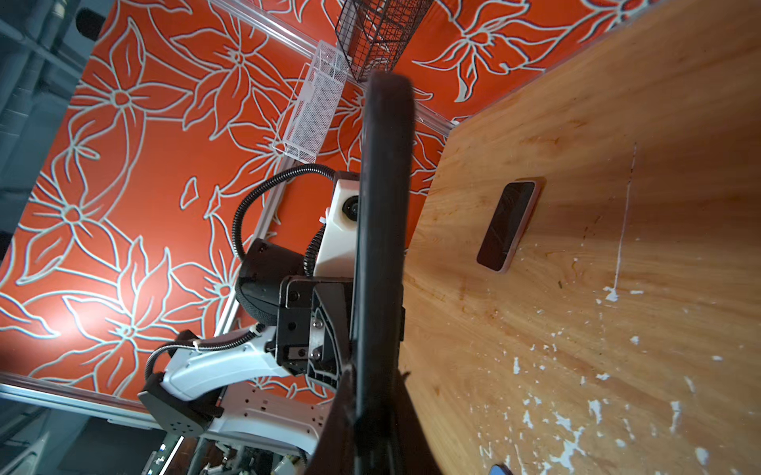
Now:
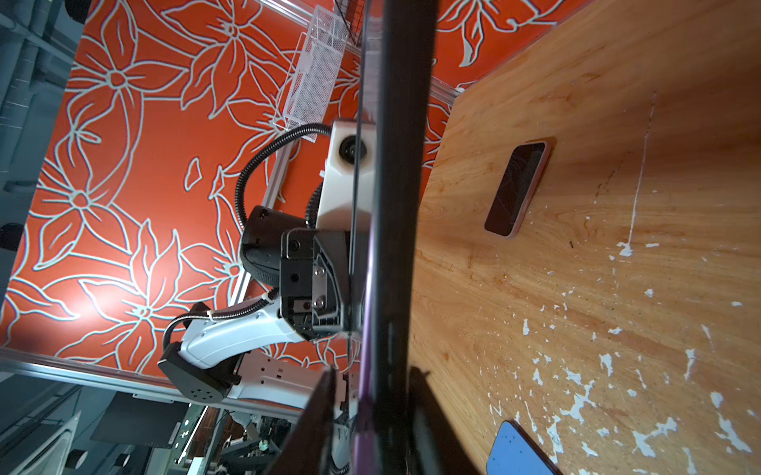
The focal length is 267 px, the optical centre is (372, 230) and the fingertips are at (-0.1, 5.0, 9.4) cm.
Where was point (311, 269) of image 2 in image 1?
[309, 319]
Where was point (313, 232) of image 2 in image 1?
[313, 284]
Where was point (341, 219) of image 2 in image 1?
[339, 267]
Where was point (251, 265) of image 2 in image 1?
[245, 299]
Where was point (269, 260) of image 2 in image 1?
[264, 294]
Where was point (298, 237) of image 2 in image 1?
[298, 288]
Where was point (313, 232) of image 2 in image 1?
[312, 283]
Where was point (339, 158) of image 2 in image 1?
[342, 215]
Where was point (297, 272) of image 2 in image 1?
[294, 321]
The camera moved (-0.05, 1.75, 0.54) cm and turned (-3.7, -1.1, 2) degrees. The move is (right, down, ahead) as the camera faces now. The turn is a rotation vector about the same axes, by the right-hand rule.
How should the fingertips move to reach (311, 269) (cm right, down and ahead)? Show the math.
In image 1: (309, 319)
Lens distortion: small, but non-square pixels can throw off triangulation
Depth ≈ 19.7 cm
Right of the camera ≈ -4.5 cm
Down from the camera ≈ 2.7 cm
From the fingertips = (right, down, depth) − fingertips = (-4.5, 2.7, 19.7) − (-0.1, 5.0, 9.4) = (-4.4, -2.3, 10.3) cm
Between the fingers? no
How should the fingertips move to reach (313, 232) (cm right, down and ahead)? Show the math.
In image 1: (313, 284)
Lens distortion: small, but non-square pixels can throw off triangulation
Depth ≈ 19.3 cm
Right of the camera = (x − centre x) × depth ÷ focal length = (313 − 372) × 19.3 ÷ 267 = -4.3 cm
Down from the camera = (y − centre y) × depth ÷ focal length = (232 − 230) × 19.3 ÷ 267 = 0.1 cm
From the fingertips = (right, down, depth) − fingertips = (-4.3, 0.1, 19.3) − (-0.1, 5.0, 9.4) = (-4.2, -4.9, 9.9) cm
Between the fingers? no
